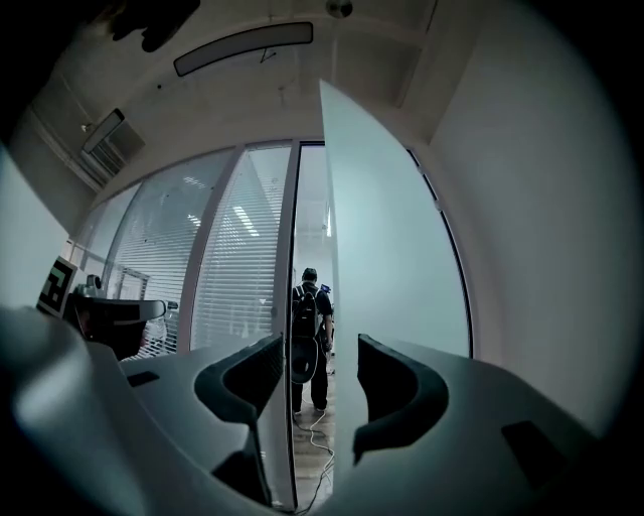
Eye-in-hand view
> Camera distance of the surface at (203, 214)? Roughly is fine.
Measured from the camera, the surface at (203, 214) is 71 centimeters away.
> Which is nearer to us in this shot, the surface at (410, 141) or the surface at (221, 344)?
Comparing how far the surface at (410, 141) and the surface at (221, 344) are from the camera, the nearer is the surface at (221, 344).
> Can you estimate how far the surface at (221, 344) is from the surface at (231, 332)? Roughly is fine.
The Euclidean distance from the surface at (231, 332) to the surface at (221, 344) measures 7 centimeters.
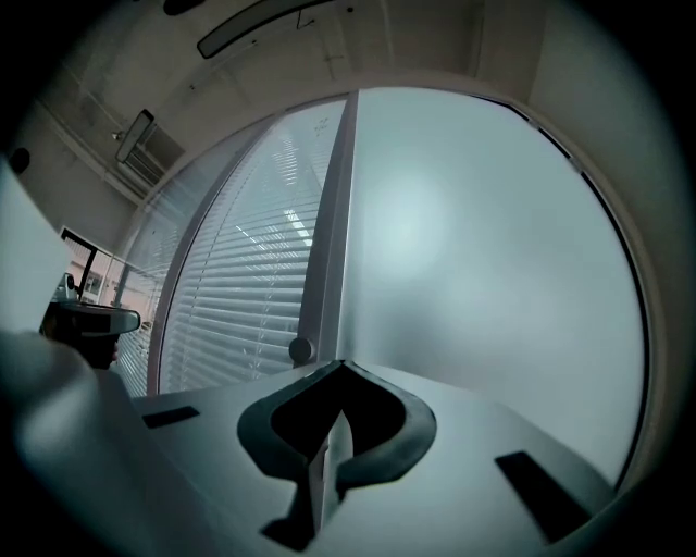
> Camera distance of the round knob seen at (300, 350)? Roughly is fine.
Measured from the camera, the round knob seen at (300, 350) is 18 centimeters away.
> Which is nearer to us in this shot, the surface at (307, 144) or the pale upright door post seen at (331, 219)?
Comparing how far the surface at (307, 144) and the pale upright door post seen at (331, 219) are from the camera, the nearer is the pale upright door post seen at (331, 219).
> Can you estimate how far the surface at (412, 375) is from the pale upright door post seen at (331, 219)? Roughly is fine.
The Euclidean distance from the pale upright door post seen at (331, 219) to the surface at (412, 375) measures 25 centimeters.
